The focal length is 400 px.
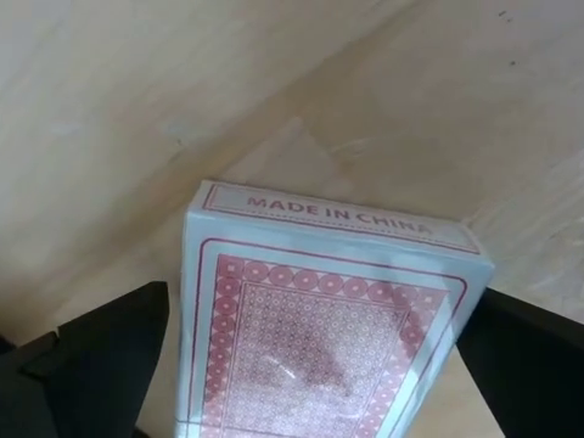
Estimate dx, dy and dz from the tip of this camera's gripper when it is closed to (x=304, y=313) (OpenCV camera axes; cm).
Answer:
(-0.1, 0.2, -1.7)

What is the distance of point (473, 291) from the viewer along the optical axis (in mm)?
89

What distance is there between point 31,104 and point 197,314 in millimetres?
63

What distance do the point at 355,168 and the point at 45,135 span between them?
0.07 meters

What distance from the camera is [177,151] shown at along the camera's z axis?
93 mm

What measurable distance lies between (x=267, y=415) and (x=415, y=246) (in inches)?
2.55

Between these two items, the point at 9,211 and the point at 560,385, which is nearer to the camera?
the point at 560,385

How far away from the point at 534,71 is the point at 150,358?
4.15 inches

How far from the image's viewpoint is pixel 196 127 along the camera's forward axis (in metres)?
0.09

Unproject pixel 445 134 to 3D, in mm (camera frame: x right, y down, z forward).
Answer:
(34, -19, 90)

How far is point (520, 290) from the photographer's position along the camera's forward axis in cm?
11.3

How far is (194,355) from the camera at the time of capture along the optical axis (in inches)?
3.95

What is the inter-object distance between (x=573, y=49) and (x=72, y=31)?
4.01 inches

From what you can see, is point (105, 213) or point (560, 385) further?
point (105, 213)

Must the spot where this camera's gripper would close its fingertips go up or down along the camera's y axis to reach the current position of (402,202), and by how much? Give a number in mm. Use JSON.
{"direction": "up", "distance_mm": 24}

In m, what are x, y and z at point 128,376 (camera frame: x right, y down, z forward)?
(-0.035, 0.034, 0.081)

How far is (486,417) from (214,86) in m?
0.14

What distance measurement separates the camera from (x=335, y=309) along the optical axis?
0.09 m

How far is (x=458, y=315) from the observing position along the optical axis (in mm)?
92

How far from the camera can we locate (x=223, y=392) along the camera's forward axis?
10.6 cm

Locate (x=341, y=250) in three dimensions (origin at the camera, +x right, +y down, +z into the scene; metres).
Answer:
(0.010, 0.007, 0.085)

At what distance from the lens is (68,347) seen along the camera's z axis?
6.5 cm

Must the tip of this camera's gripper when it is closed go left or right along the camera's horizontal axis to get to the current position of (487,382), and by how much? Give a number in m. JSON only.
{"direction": "right", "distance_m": 0.041}

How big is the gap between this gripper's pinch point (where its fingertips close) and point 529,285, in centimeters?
6.2

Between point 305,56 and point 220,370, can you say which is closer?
point 305,56
